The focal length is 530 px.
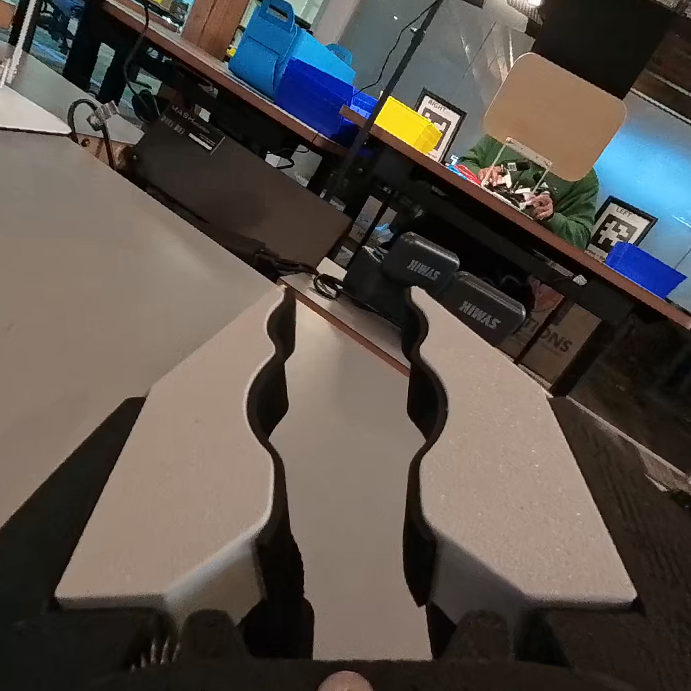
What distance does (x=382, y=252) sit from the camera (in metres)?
0.527

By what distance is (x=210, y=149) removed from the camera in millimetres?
585

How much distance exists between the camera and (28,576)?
0.219 feet

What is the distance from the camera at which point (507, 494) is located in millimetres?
76

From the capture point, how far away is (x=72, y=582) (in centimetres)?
6.6

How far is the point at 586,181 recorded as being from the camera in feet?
6.676

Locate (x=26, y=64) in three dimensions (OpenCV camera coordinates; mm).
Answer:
(-387, -344, 646)

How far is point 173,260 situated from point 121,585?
347mm

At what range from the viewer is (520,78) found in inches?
57.84

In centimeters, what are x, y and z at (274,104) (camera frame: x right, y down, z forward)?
(-23.6, -81.7, 178.0)

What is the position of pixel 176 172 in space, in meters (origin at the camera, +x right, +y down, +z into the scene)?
(-0.184, -0.191, 0.582)

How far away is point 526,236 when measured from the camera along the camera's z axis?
163.5 centimetres

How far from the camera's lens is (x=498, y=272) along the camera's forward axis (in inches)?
64.76

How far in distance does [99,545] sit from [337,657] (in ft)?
0.460
